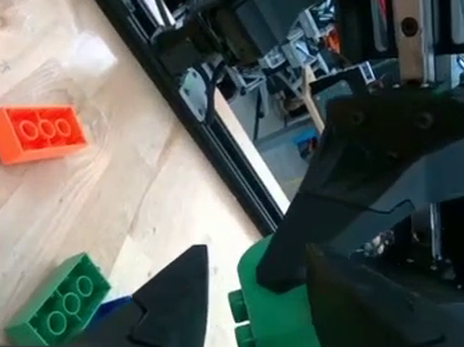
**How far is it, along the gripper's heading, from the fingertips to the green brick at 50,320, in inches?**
4

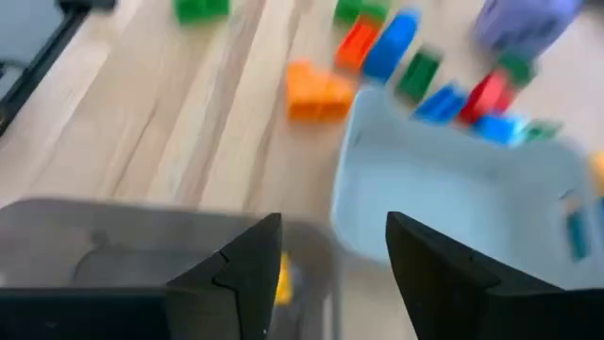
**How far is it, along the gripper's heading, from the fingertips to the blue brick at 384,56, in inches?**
10

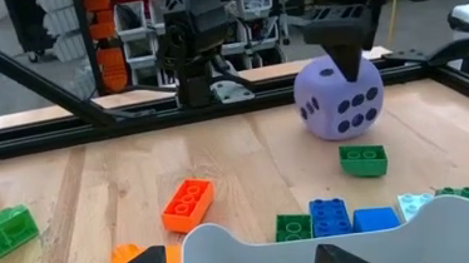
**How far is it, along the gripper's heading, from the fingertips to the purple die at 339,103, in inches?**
14

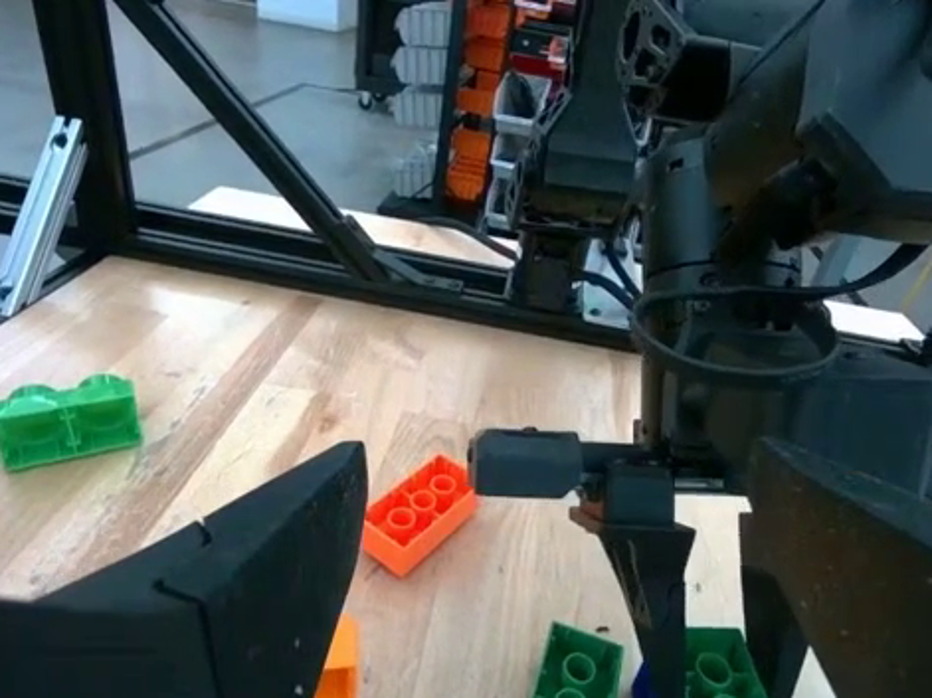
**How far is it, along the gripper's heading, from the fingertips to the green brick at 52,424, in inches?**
8

